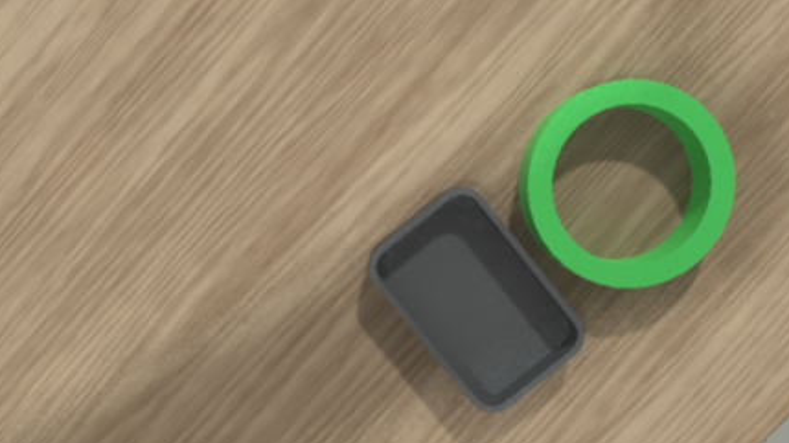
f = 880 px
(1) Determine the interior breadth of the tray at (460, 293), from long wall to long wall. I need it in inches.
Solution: 2
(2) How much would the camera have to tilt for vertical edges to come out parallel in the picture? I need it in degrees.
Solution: 85
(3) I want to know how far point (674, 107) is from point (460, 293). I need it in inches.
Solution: 5
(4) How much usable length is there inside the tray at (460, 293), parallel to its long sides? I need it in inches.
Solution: 4
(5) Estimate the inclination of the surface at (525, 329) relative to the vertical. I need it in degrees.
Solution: 90
